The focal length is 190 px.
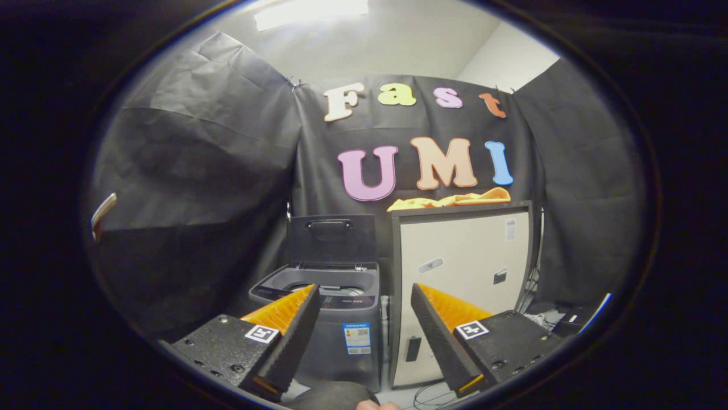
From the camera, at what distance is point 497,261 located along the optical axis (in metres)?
0.339

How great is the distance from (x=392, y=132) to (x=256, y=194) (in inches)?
28.74

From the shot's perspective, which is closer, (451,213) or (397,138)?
(451,213)

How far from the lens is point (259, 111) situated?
583mm

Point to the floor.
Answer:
(549,319)

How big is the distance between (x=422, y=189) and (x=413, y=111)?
0.515m

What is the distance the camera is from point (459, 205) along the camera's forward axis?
13.57 inches

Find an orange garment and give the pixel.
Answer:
(455, 199)

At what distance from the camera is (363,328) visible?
36.8 cm

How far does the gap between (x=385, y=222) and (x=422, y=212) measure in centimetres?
55.6

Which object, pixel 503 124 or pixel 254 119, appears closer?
pixel 254 119

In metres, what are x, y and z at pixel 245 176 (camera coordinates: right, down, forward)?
(-0.436, -0.147, 0.547)

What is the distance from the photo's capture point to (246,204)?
0.570 meters

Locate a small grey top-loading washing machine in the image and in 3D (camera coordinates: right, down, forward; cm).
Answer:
[336,319], at (-7.4, 28.4, 36.3)

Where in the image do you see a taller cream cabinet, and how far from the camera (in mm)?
[464, 274], 346 mm

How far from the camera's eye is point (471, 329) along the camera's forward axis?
0.060 metres

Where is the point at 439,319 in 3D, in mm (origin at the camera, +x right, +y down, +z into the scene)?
(41, 70, 84)

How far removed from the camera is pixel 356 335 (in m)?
0.366

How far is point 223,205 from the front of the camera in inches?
18.13

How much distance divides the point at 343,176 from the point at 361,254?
0.473 metres
